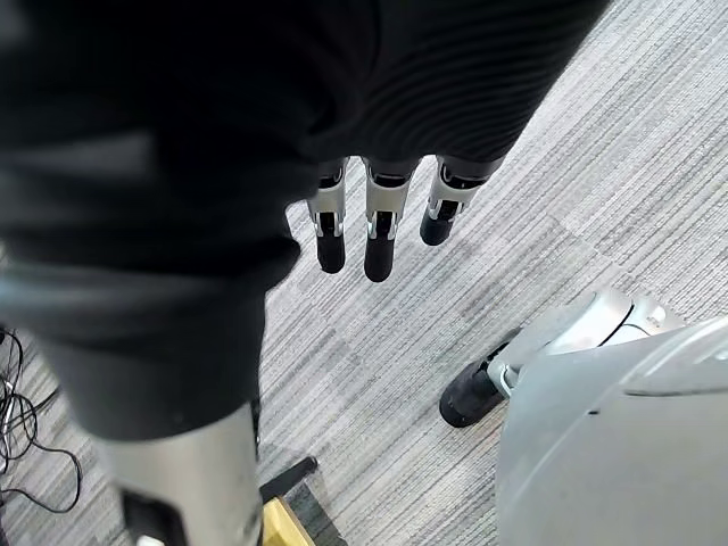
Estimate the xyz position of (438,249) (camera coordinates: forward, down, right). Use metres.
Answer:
(0.529, -0.058, 0.131)

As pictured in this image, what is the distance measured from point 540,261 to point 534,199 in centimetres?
9.1

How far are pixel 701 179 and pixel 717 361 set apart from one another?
523mm

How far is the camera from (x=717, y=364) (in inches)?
3.27

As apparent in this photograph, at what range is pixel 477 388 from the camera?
46.5 cm

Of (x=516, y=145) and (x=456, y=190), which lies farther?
(x=516, y=145)

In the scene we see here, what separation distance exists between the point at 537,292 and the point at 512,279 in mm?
37

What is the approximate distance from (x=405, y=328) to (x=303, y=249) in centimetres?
22.9

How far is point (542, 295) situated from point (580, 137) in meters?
0.234

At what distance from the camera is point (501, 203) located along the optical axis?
508 mm

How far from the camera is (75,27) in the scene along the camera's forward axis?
31 millimetres

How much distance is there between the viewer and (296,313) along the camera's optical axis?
0.596 m

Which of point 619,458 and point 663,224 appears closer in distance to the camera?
point 619,458

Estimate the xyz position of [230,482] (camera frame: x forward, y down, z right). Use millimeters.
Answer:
(64, 37, -23)

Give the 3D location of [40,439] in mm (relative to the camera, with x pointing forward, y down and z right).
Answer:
(772, 349, -718)

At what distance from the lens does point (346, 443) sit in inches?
21.18

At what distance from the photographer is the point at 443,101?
6.7 cm

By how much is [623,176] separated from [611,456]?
52.2 centimetres

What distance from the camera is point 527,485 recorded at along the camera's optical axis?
120mm

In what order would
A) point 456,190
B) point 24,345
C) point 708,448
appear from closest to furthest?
point 708,448 < point 456,190 < point 24,345

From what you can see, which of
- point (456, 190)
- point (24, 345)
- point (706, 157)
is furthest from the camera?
point (24, 345)

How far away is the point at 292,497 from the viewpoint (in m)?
0.557

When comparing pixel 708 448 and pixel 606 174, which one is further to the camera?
pixel 606 174
